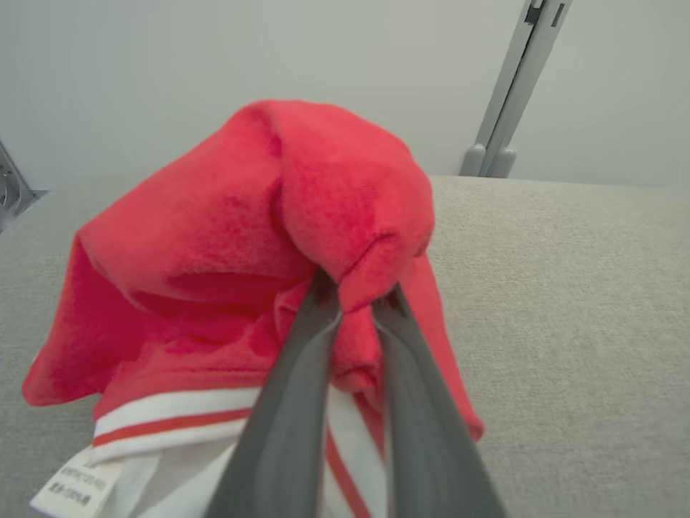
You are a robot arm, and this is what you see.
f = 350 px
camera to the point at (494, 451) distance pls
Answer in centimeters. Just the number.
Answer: 18.6
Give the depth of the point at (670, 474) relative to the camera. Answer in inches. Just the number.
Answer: 7.2
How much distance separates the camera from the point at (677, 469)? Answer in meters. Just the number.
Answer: 0.186
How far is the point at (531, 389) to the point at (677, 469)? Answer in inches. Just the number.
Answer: 3.3
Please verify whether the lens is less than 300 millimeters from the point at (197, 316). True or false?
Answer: True
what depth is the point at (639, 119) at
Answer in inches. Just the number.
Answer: 26.7
